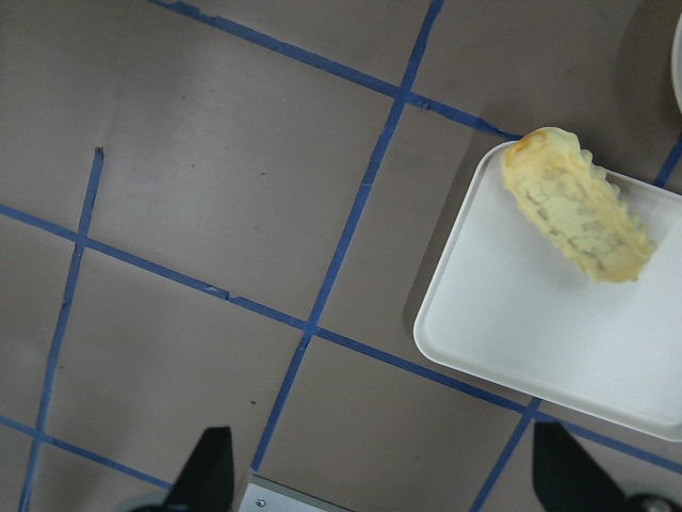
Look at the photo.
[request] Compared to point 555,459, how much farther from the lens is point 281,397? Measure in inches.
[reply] 15.0in
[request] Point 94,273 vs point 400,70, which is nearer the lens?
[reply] point 400,70
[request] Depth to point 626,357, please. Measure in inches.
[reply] 18.5in
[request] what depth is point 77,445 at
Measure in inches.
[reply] 21.4in
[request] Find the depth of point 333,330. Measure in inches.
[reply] 19.2in
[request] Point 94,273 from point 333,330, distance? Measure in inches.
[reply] 9.5in
